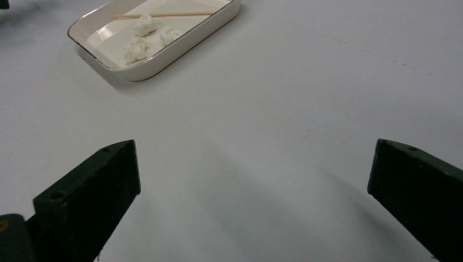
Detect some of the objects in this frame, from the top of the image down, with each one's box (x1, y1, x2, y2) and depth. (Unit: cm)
- white enamel tray: [68, 0, 240, 81], 25.9 cm
- white cotton ball: [133, 13, 156, 36], 23.1 cm
- white cotton ball: [159, 26, 181, 47], 20.9 cm
- white cotton ball: [123, 37, 149, 63], 21.0 cm

